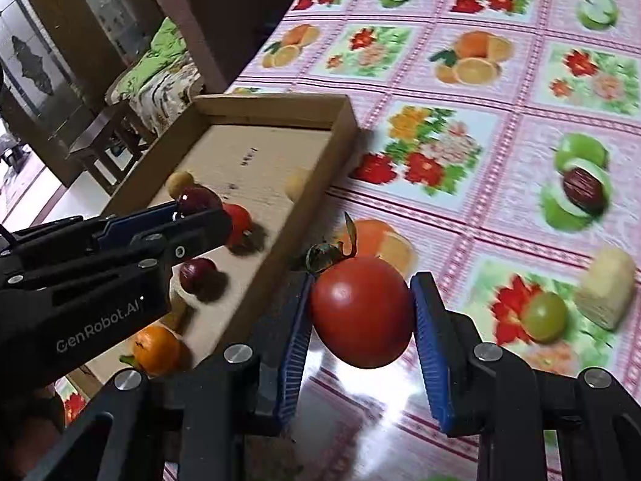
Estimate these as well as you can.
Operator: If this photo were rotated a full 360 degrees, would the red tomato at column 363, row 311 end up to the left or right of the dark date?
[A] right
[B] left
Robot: [B] left
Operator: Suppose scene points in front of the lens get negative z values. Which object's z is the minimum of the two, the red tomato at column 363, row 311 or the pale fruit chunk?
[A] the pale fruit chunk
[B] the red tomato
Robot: [A] the pale fruit chunk
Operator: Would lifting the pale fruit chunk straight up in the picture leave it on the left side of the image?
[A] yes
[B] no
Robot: [B] no
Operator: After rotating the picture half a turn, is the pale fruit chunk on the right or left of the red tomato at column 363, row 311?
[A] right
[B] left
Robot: [B] left
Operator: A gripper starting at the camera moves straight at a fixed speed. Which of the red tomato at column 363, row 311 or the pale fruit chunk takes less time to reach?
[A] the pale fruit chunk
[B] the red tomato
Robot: [B] the red tomato
